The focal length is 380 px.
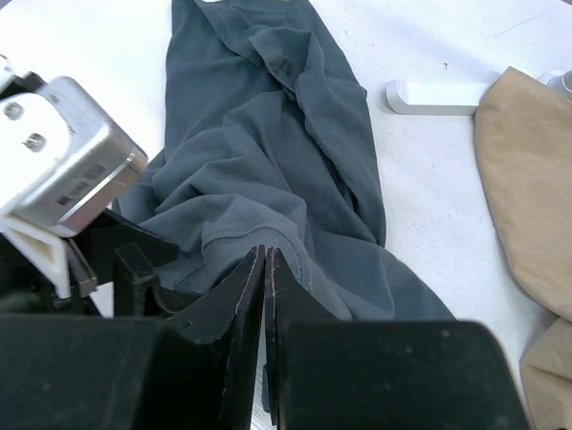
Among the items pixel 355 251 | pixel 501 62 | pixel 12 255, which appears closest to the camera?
pixel 12 255

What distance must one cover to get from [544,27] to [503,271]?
1.031 feet

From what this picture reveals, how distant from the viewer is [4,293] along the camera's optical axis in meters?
0.153

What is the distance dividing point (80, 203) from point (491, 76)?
1.540ft

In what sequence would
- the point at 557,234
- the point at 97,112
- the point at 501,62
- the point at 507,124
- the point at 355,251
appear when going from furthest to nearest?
the point at 501,62 > the point at 507,124 > the point at 557,234 > the point at 355,251 > the point at 97,112

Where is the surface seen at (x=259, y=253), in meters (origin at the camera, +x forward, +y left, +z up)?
(0.140, 0.010, -0.014)

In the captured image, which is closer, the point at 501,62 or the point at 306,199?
the point at 306,199

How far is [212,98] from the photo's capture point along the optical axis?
0.413m

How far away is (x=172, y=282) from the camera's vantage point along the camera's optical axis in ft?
0.962

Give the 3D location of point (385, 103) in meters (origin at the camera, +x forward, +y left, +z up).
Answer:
(0.430, -0.114, 0.127)

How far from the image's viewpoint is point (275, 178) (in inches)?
13.18

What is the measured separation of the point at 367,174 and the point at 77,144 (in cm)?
29.2

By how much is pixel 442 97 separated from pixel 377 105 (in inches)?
2.75

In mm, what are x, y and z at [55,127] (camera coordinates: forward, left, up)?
(113, 71, 27)

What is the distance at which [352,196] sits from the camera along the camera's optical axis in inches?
14.32

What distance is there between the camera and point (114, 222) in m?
0.225

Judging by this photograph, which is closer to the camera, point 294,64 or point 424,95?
point 294,64

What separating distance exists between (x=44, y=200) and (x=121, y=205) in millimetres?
232

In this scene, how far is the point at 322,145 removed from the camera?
0.357 m

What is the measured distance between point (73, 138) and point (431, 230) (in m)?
0.350

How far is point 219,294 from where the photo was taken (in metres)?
0.097

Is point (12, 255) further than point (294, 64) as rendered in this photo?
No

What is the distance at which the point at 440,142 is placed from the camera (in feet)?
1.363
